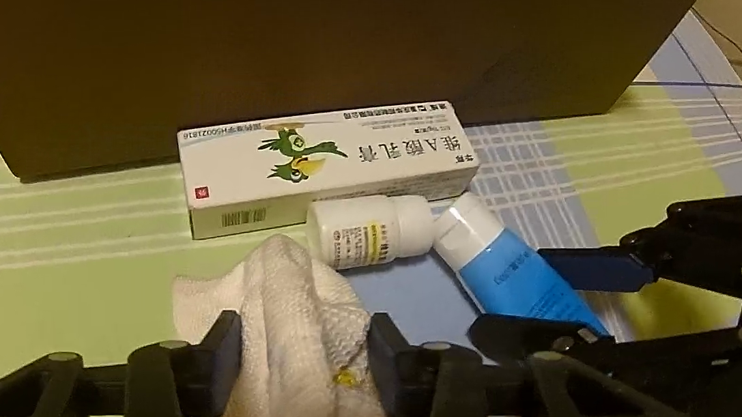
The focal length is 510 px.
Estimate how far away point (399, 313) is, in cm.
20.2
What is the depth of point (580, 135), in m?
0.271
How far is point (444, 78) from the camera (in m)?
0.219
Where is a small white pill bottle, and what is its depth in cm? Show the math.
Position in the image: (369, 235)
Endpoints: (370, 196), (375, 265)
Size in pixels = sqrt((375 - 370)**2 + (265 - 196)**2) = 69 px
Physical size ~ 2.7 cm
Distance from the camera = focal length * physical size / size in pixels = 510 * 2.7 / 69 = 20.0 cm
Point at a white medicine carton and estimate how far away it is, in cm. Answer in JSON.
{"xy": [321, 170], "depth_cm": 20.3}
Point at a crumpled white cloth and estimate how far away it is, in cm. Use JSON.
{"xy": [301, 306], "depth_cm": 13.8}
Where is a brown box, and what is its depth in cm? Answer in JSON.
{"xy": [294, 26], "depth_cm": 17.2}
